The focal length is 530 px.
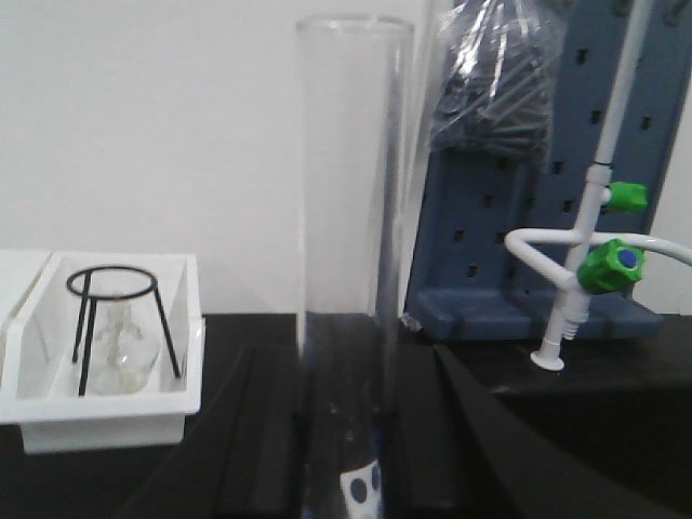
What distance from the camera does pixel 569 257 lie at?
694mm

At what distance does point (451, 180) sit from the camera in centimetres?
75.3

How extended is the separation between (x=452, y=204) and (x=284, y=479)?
71.6 centimetres

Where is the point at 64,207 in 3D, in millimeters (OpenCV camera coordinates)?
(-342, -46, 657)

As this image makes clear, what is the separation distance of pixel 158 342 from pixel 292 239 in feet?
0.819

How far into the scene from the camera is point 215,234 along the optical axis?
2.354 ft

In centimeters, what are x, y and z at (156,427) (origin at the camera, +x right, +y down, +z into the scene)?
(-16.9, 16.4, 48.2)

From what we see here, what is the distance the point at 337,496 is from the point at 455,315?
669 millimetres

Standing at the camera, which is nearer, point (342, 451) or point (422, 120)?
point (342, 451)

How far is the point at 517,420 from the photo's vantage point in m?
0.086

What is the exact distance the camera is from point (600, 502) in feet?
0.207

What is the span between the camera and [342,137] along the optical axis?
0.290ft

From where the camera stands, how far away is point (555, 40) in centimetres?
68.5

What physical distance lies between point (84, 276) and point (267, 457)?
52.2cm

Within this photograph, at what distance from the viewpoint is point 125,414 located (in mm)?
447

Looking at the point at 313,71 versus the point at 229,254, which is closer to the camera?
the point at 313,71

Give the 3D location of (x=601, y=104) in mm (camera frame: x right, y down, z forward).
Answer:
(369, -203, 779)

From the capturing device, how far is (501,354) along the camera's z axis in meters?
0.748

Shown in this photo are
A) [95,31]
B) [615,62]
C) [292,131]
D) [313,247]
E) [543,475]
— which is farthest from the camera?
[615,62]

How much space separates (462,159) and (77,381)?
21.31 inches

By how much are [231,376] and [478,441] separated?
0.150 ft

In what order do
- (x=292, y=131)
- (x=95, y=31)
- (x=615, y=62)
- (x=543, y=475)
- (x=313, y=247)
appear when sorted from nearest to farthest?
(x=543, y=475) → (x=313, y=247) → (x=95, y=31) → (x=292, y=131) → (x=615, y=62)

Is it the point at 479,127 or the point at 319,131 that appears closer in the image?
the point at 319,131
